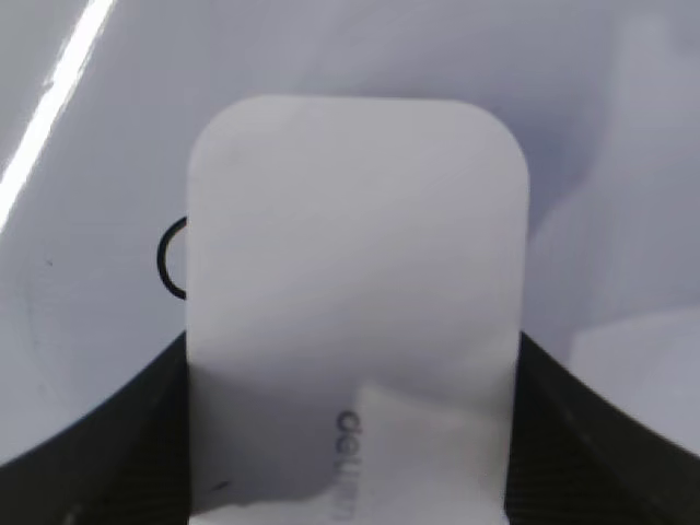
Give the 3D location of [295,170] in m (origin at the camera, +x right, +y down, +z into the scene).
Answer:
(-0.010, -0.013, 0.095)

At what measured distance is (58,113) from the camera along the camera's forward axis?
0.502 ft

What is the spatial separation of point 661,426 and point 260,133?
5.14 inches

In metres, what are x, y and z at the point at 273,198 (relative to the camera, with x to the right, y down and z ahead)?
(-0.014, -0.008, 0.095)

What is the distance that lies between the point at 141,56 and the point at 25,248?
7.0 centimetres

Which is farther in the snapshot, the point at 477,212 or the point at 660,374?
the point at 660,374

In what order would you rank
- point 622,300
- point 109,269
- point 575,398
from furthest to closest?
point 109,269
point 622,300
point 575,398

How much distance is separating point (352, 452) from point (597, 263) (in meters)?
0.08

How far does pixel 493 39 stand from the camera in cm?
13.1

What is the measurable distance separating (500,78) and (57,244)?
13.5 centimetres

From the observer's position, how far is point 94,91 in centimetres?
15.0

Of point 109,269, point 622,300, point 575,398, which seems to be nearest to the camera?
point 575,398

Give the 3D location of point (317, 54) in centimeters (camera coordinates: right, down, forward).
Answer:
(-0.9, -4.8, 13.8)

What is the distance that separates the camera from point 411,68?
5.34 inches

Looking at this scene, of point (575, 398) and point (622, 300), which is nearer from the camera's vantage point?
point (575, 398)

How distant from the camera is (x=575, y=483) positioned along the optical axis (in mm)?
76

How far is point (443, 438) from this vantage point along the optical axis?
98 mm

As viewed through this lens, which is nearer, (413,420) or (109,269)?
(413,420)

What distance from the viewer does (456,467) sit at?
9.8 centimetres

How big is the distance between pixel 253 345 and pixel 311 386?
0.042 ft

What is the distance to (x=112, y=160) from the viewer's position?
154 millimetres

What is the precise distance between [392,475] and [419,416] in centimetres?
1.2

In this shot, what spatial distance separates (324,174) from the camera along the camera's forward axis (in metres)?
0.10
